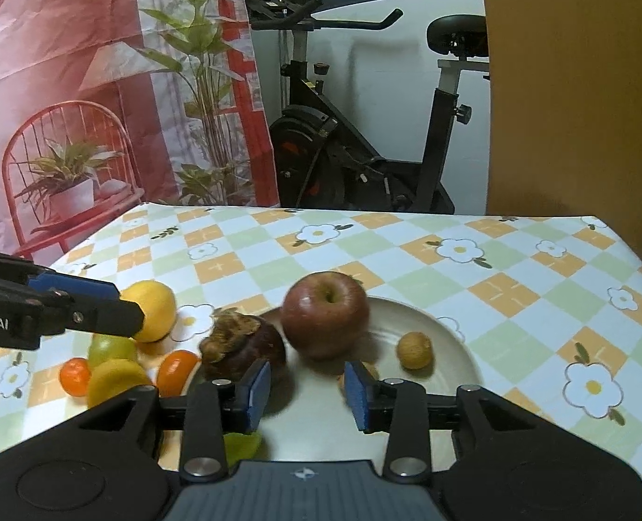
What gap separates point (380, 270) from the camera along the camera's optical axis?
0.358 m

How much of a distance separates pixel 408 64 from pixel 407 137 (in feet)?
0.934

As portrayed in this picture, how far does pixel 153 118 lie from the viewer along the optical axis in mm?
904

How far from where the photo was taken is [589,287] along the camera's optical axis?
285 mm

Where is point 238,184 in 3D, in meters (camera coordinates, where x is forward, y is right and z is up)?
(1.190, -0.287, 0.270)

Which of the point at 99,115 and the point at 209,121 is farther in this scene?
the point at 209,121

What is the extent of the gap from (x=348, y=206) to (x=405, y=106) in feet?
1.467

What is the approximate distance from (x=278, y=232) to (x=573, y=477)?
443 mm

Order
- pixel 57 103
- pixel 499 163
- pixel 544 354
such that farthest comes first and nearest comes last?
pixel 57 103
pixel 499 163
pixel 544 354

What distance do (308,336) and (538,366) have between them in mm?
177

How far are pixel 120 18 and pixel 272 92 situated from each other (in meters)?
0.819

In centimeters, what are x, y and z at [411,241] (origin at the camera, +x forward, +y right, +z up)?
(40.6, 10.7, 2.3)

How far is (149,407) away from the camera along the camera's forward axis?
0.245 ft

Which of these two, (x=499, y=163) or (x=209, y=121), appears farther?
(x=209, y=121)

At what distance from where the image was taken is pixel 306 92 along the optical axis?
113.9 cm

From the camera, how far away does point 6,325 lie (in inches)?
3.63

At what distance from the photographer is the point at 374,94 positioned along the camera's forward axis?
127.2 cm

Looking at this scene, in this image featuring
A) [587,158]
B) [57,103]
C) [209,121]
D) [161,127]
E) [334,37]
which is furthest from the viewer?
[334,37]

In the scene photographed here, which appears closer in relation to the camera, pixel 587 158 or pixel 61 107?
pixel 587 158

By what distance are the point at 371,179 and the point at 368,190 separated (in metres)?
0.252

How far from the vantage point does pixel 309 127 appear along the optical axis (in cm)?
117.6

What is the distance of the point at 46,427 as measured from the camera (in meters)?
0.205

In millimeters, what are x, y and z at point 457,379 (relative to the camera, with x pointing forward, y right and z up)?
(207, 90, -77)
